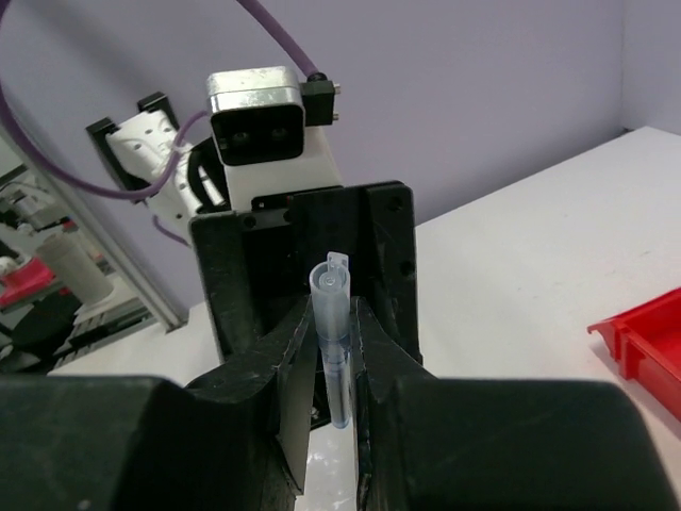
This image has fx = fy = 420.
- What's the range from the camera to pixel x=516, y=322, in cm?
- 54.9 centimetres.
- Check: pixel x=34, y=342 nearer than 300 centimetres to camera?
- Yes.
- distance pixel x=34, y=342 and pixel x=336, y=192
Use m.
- 1.664 metres.
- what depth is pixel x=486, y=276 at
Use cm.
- 63.8 centimetres.
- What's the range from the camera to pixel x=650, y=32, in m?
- 0.727 metres.
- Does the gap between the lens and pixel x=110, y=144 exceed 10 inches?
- Yes.
